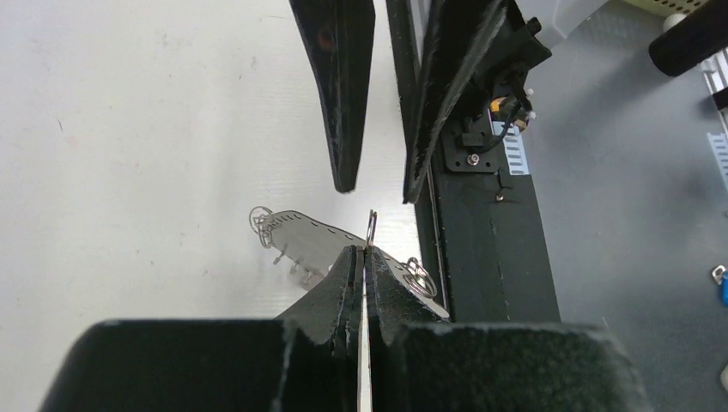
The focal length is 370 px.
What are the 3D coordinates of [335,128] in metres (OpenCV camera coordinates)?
(-0.011, -0.026, 0.119)

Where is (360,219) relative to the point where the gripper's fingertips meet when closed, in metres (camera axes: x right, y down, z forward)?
(-0.007, -0.007, 0.244)

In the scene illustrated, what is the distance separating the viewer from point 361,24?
0.409ft

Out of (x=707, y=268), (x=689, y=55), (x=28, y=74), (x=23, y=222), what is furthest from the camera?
(x=689, y=55)

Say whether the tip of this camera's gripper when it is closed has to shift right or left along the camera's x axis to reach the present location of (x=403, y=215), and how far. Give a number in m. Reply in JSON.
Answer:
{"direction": "right", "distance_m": 0.039}

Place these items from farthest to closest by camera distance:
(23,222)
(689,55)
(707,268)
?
(689,55) > (707,268) > (23,222)

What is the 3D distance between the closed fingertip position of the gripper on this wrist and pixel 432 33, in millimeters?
86

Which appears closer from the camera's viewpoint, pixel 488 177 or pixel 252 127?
pixel 252 127

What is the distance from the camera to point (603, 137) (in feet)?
1.686

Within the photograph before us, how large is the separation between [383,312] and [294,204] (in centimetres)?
31.0

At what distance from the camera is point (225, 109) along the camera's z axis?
39.2cm

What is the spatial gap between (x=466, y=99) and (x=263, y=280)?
29.9 centimetres

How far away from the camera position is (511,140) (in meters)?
0.473

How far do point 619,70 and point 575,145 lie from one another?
0.575 feet

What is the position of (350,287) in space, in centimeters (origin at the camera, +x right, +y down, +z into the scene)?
(-0.5, 2.1, 9.9)

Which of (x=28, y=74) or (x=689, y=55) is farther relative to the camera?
(x=689, y=55)

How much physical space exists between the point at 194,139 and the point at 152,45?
0.119 metres

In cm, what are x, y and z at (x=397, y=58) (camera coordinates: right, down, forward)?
(3.6, -18.7, 46.5)

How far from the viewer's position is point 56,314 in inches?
12.05

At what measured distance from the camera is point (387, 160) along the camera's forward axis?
420 millimetres

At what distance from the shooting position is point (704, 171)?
546 millimetres

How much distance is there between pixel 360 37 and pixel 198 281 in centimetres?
29.0

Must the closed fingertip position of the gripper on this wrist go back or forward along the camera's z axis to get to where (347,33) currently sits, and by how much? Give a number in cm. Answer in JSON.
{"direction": "back", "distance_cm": 3.9}

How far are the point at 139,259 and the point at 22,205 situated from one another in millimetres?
109

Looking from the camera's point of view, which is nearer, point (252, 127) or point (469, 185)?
point (252, 127)

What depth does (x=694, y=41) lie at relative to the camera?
54.7 cm

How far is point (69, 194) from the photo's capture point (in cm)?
33.4
